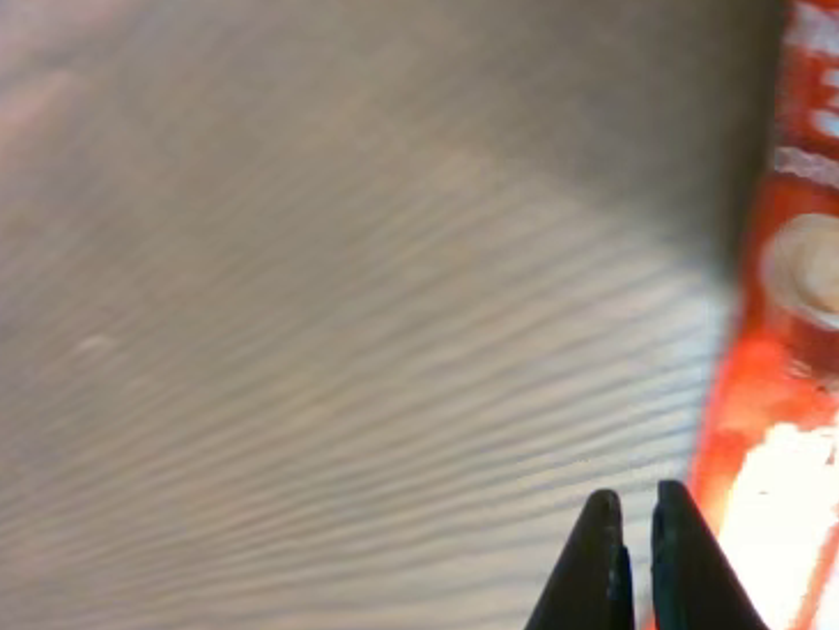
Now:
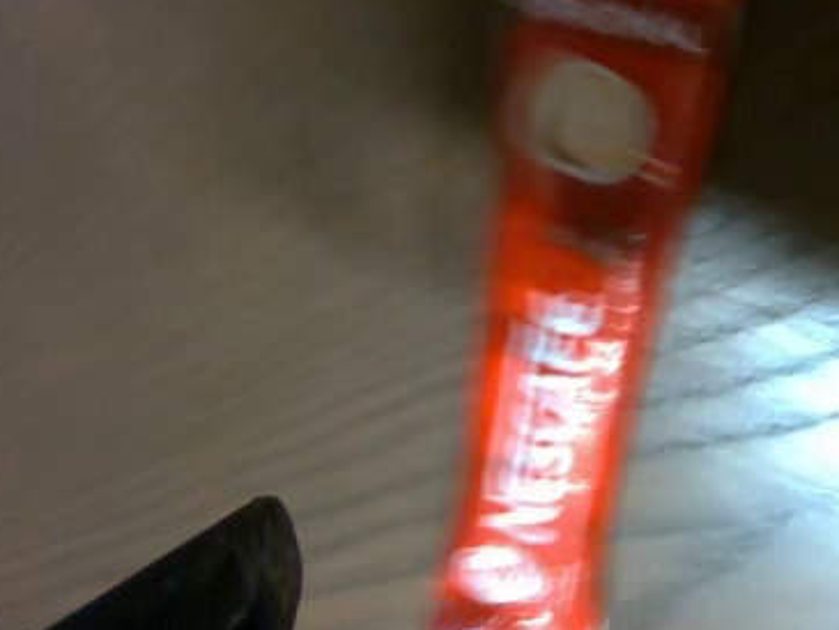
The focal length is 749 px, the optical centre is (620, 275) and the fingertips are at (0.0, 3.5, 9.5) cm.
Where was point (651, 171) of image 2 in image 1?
out of view
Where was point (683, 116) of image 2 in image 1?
out of view
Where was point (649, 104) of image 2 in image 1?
out of view
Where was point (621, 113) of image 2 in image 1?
out of view
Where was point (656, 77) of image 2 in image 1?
out of view
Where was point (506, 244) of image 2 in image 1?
[742, 371]
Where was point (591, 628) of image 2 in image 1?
out of view
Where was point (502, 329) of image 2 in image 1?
[728, 447]
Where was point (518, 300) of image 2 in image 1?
[748, 422]
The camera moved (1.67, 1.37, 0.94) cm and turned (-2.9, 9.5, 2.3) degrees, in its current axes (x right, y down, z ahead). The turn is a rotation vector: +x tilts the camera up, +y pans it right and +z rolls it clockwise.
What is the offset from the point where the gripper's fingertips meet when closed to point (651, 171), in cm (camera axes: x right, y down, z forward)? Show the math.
Match in image 1: out of view, so can't triangulate
Estimated depth ≈ 10.1 cm
Right of the camera = (x - centre x) · depth / focal length = (651 - 620) · 10.1 / 749 = 0.4 cm
Down from the camera = (y - centre y) · depth / focal length = (171 - 275) · 10.1 / 749 = -1.4 cm
From the fingertips = (right, down, depth) - fingertips = (0.4, -1.4, 10.1) - (0.0, 3.5, 9.5) = (0.4, -4.9, 0.6) cm
Between the fingers? no
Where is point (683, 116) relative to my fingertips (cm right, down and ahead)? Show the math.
Match in image 1: out of view, so can't triangulate
Estimated depth ≈ 9.7 cm
Right of the camera = (x - centre x) · depth / focal length = (683 - 620) · 9.7 / 749 = 0.8 cm
Down from the camera = (y - centre y) · depth / focal length = (116 - 275) · 9.7 / 749 = -2.1 cm
From the fingertips = (right, down, depth) - fingertips = (0.8, -2.1, 9.7) - (0.0, 3.5, 9.5) = (0.8, -5.6, 0.2) cm
Between the fingers? no
